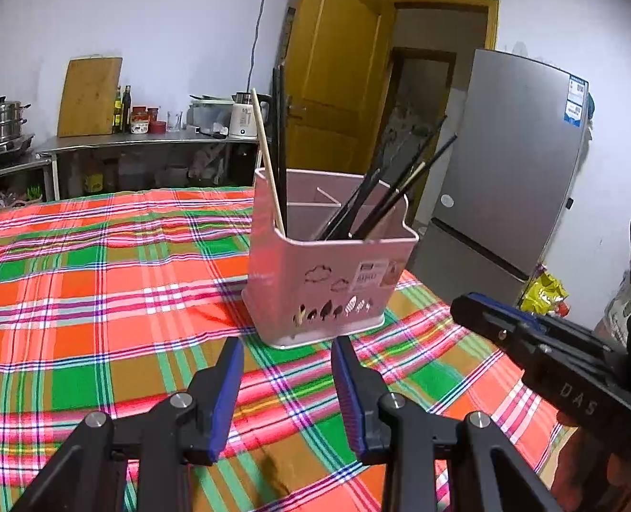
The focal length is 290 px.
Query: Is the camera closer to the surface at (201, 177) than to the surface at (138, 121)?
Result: No
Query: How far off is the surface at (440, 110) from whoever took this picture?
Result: 255 centimeters
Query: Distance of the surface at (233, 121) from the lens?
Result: 128 centimeters
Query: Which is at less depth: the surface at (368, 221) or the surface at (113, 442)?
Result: The surface at (113, 442)
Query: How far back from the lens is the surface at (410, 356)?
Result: 29 centimeters
